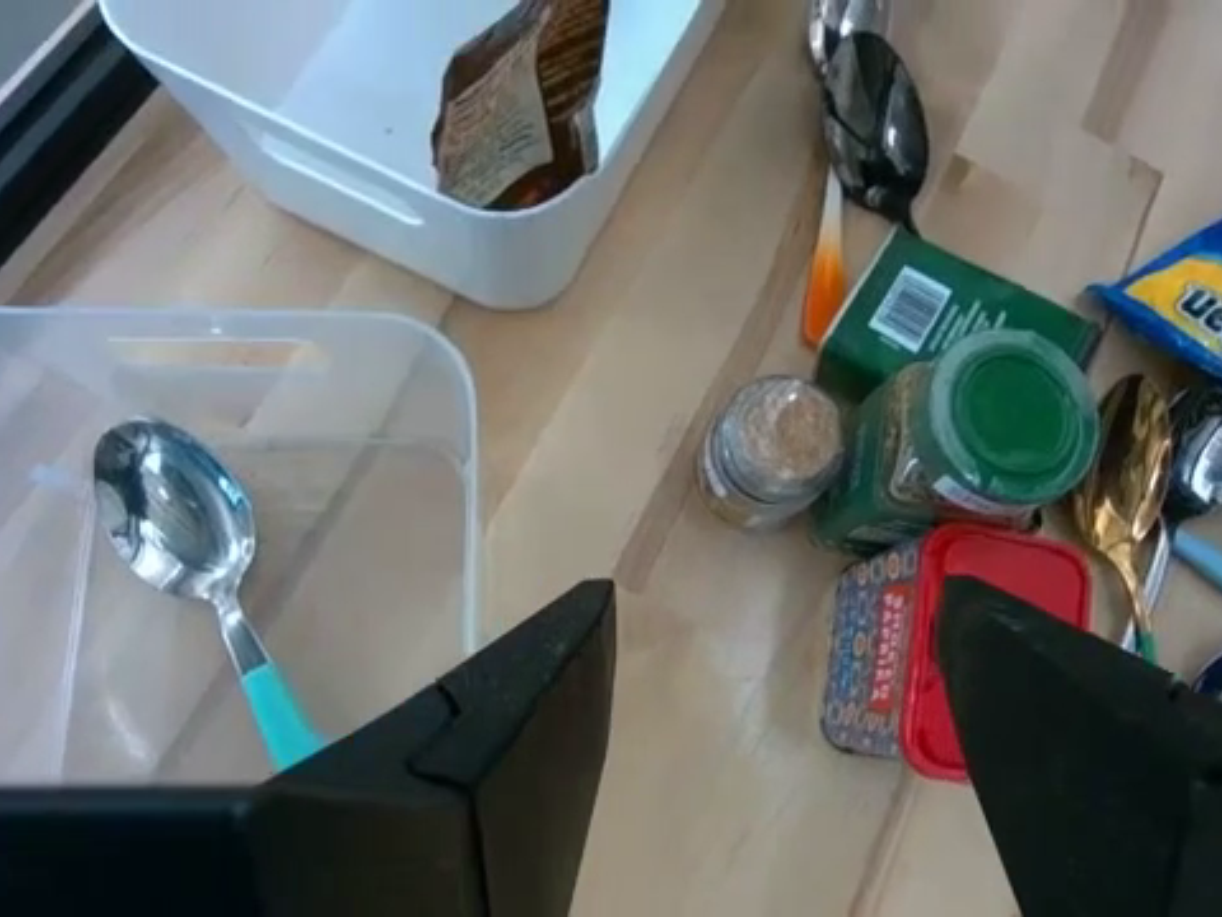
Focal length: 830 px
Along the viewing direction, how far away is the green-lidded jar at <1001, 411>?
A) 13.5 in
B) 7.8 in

B

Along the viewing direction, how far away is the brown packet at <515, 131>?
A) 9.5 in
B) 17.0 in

A

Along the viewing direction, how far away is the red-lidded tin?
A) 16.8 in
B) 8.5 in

B

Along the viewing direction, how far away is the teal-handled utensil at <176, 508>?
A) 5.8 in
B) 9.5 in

B

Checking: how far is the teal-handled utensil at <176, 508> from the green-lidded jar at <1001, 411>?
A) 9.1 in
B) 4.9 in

A

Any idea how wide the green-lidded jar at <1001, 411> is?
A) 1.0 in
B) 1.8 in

B

